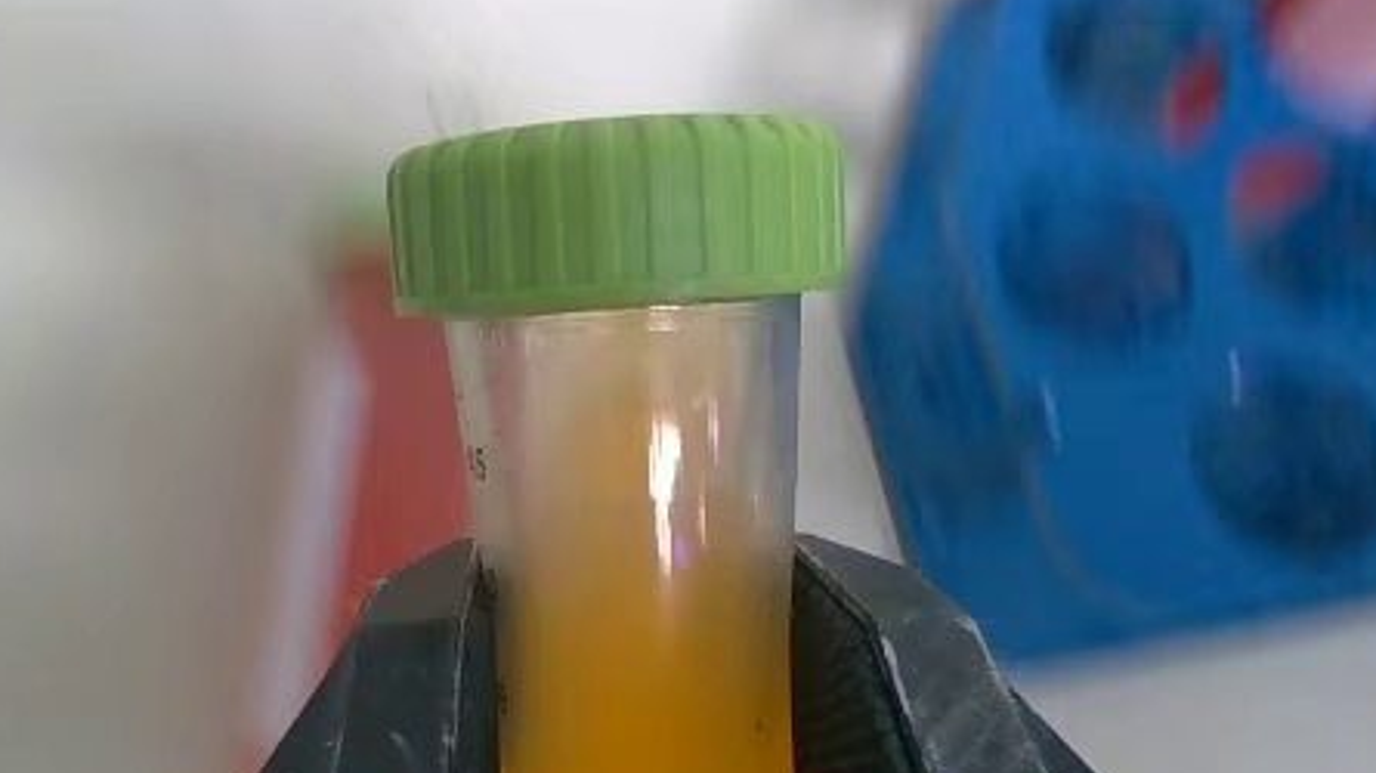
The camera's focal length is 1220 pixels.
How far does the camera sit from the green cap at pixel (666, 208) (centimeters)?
~7.7 cm
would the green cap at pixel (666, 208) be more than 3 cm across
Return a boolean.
false
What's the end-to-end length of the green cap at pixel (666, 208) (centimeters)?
~3.2 cm
